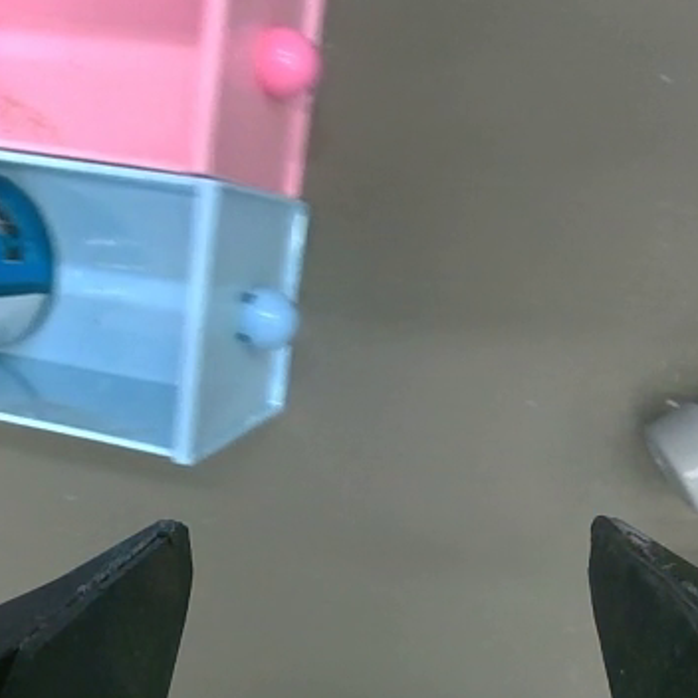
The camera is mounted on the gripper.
Operator: Follow the gripper's pointing line: does it get within 39 millimetres of the pink bin near (x=179, y=68)? Yes or no?
Robot: No
Operator: Tell me the sideways offset of the end light blue bin near (x=157, y=355) relative to the end effector. I need it in millimeters. Write numbers in words.
Robot: Left: eighty-three millimetres
Operator: Estimate how much forward motion is left before the fingertips draw even with the pink bin near (x=179, y=68). I need it in millimeters. Write numbers in words.
Robot: One hundred eighty millimetres
